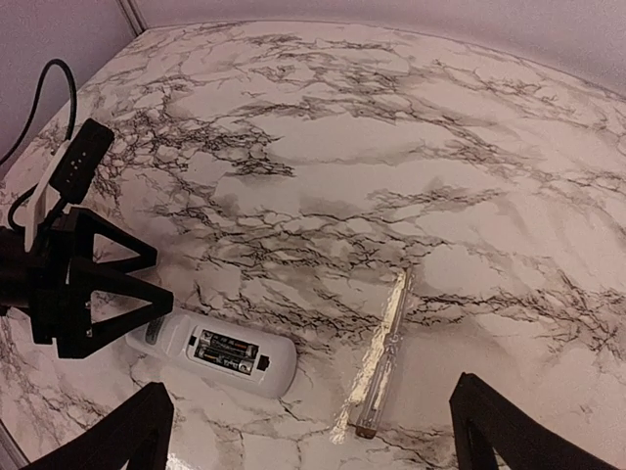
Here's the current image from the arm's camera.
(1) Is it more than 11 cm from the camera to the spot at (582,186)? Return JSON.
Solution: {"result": true}
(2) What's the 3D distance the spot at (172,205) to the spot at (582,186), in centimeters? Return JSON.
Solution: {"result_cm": 42.0}
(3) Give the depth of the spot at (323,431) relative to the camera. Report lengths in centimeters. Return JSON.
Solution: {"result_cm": 20.1}
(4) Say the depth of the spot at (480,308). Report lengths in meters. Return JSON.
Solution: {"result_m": 0.225}
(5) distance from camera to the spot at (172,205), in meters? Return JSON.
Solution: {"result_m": 0.323}
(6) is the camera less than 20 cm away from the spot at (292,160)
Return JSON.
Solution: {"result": false}
